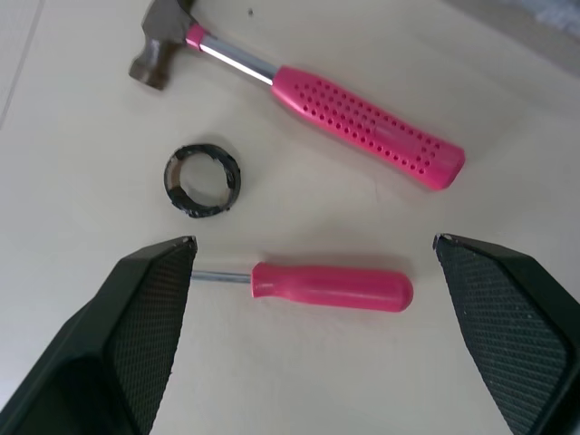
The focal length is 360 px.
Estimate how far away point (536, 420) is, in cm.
6.3
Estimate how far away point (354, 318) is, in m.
0.203
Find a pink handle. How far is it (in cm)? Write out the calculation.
Position in the image: (430, 159)
Opposite edges: (274, 80), (457, 174)
Apparent size = √((457 - 274)² + (174 - 80)²) = 206 px
Physical size ≈ 10.3 cm
Depth = focal length · physical size / apparent size = 360 · 10.3 / 206 = 18.0 cm
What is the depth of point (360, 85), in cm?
19.0
